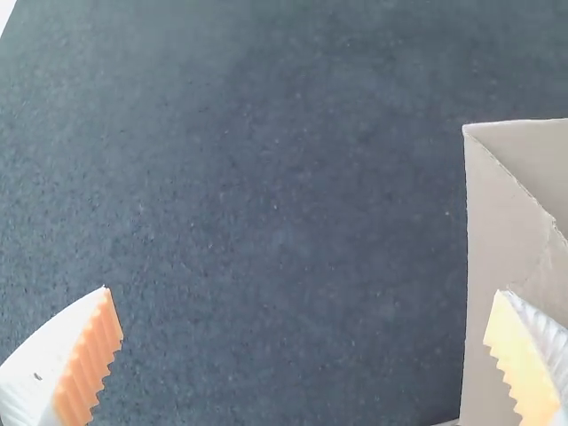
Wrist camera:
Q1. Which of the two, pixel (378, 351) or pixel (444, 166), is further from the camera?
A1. pixel (444, 166)

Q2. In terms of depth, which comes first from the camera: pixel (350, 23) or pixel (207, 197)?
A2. pixel (207, 197)

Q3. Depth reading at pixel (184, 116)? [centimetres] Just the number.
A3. 37.6

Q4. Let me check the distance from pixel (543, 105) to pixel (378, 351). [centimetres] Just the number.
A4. 25.5

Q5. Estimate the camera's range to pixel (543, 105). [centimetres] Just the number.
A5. 36.8

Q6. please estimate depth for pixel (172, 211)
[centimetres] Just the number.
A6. 33.9

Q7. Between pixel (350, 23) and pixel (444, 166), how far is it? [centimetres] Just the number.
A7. 17.0

